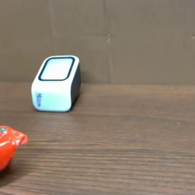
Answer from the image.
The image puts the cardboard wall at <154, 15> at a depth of 55.8 cm.
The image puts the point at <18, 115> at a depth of 54.8 cm.
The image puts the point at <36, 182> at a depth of 36.1 cm.
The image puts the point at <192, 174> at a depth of 35.0 cm.
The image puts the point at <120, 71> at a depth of 64.4 cm.
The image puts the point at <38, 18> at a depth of 64.3 cm.
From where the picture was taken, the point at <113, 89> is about 62.6 cm away.
